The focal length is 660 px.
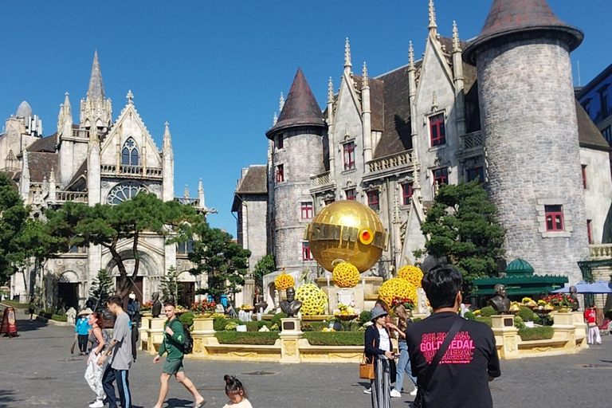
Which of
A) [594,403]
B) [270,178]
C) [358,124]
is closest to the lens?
[594,403]

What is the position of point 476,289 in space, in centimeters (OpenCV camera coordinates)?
(775, 390, 2995)

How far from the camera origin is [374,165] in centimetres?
4303

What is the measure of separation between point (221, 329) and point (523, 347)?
31.8 ft

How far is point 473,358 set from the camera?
4.49m

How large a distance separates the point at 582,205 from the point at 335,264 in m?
14.4

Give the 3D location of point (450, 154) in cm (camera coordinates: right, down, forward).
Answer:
(831, -282, 3781)

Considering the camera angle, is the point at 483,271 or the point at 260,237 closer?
the point at 483,271

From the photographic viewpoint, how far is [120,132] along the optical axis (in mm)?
57688

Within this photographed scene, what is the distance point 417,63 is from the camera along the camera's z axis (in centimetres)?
4431

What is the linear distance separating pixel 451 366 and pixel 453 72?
35515mm

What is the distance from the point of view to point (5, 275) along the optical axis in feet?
112

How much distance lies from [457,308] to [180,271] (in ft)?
173

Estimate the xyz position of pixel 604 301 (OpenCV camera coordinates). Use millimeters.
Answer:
(14629, 4785, 32250)

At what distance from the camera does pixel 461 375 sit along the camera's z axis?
14.6 ft

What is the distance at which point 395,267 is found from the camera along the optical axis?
37438mm

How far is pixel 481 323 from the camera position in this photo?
4.62m

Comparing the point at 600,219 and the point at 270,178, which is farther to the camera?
the point at 270,178

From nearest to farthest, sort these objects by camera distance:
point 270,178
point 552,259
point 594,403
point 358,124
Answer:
point 594,403
point 552,259
point 358,124
point 270,178

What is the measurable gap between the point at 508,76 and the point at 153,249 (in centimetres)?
3344

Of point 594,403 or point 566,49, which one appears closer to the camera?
point 594,403

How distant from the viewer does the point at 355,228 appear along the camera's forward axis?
25.9 m

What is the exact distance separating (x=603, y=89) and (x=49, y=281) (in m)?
45.4
